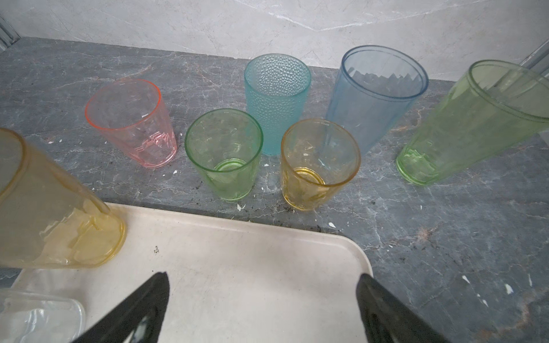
How far does the hand have to reach forward to get level with the pale blue tumbler @ x=277, y=75? Reply in plain English.
=> Around 21.7 cm to go.
How far does the hand have to reach forward to get level with the tray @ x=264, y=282? Reply in plain English.
=> Around 8.0 cm to go.
How far does the hand have to reach forward to get level with the tall green tumbler @ x=492, y=110? Reply in plain English.
=> Around 12.1 cm to go.
